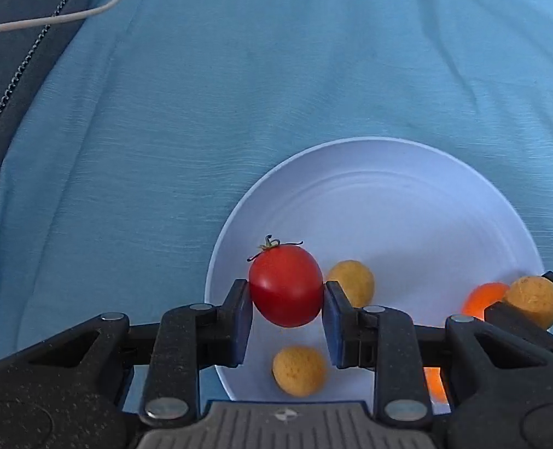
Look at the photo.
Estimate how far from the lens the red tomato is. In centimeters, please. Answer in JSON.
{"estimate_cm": 14}
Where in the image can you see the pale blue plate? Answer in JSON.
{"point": [388, 203]}
